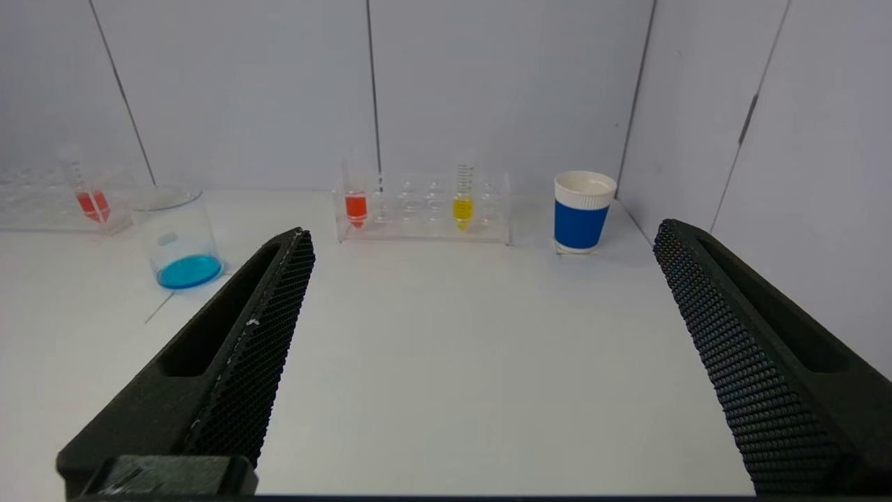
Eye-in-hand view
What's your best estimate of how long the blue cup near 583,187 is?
10.9 centimeters

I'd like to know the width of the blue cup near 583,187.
6.3 centimeters

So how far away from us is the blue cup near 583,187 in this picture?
59.3 centimeters

